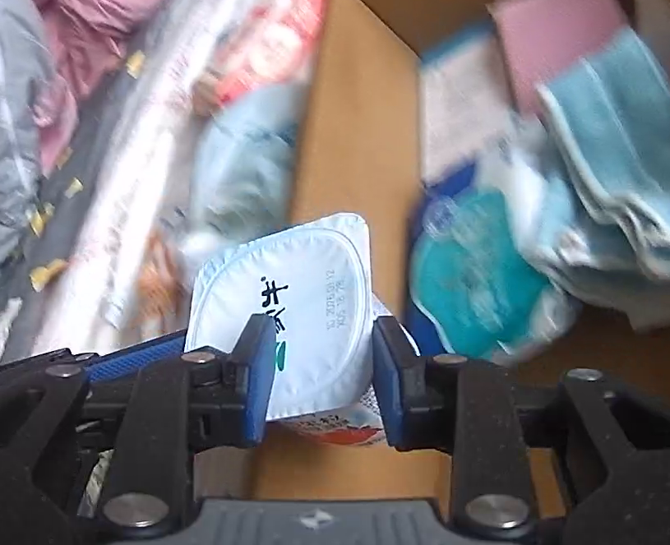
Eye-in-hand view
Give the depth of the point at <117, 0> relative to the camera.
45.5 inches
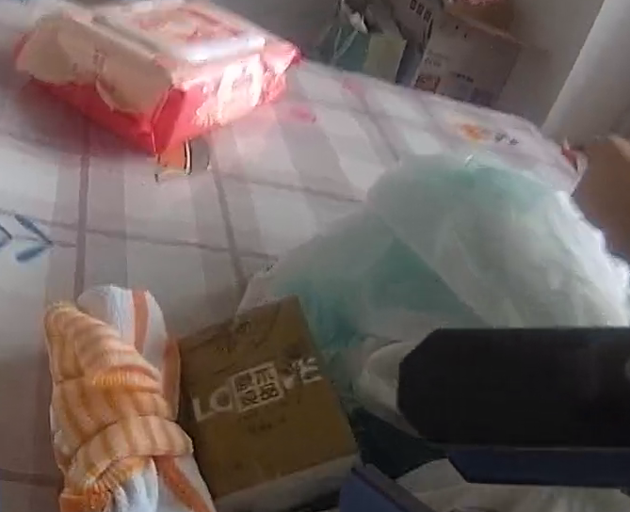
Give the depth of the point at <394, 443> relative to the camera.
9.6 inches
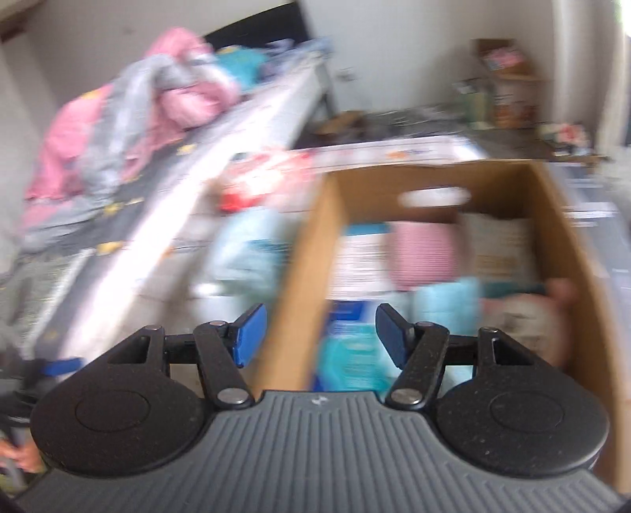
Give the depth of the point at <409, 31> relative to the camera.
56.6 inches
